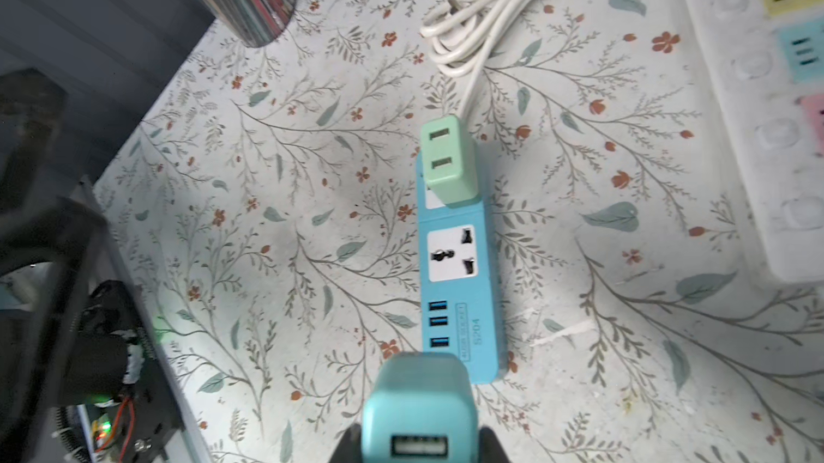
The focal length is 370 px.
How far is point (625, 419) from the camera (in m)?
0.212
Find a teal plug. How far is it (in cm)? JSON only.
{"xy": [449, 150], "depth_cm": 21.6}
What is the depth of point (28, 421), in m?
0.110
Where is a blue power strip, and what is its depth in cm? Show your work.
Position in the image: (463, 329)
Edges: (420, 272), (496, 266)
Size in pixels = √((496 − 420)² + (272 − 266)²) = 76 px
Real size ≈ 5.1 cm
Depth = focal length × real size / size in pixels = 370 × 5.1 / 76 = 24.8 cm
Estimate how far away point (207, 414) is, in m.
0.334
